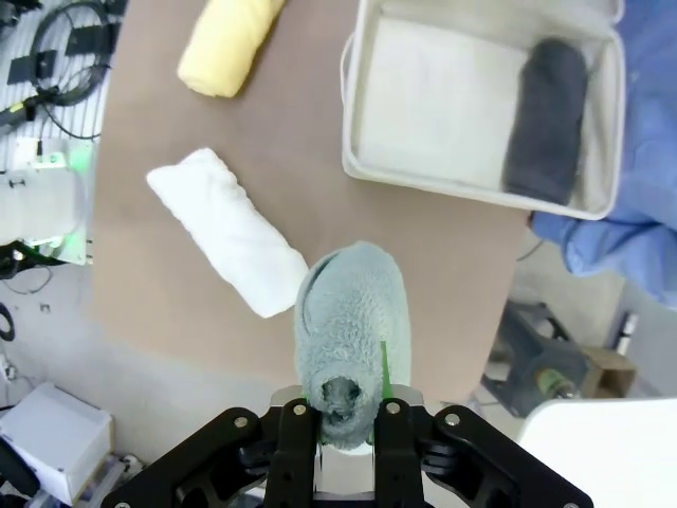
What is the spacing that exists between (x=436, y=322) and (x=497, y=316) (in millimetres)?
91

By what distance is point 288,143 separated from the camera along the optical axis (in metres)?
0.45

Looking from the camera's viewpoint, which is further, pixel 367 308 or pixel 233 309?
pixel 233 309

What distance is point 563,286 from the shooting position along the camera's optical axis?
4.709 ft

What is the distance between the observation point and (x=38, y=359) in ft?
5.09

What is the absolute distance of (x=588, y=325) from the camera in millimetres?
1487

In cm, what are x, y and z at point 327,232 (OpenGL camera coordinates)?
(-1.5, 3.9, -47.9)

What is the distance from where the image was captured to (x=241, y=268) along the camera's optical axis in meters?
0.41

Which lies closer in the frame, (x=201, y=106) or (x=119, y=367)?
(x=201, y=106)

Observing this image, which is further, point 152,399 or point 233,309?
point 152,399

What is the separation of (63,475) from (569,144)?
1.97m

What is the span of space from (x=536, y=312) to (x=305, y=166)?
1305 millimetres

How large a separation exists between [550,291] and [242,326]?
1381mm

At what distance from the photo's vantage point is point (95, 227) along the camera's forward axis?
481mm

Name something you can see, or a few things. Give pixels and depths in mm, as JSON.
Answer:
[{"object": "white roll", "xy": [227, 234], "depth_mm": 406}]

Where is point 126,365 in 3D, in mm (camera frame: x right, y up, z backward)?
(-982, -472, -1539)

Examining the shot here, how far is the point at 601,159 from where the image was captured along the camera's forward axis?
1.101 ft

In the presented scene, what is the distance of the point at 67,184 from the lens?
0.56 meters
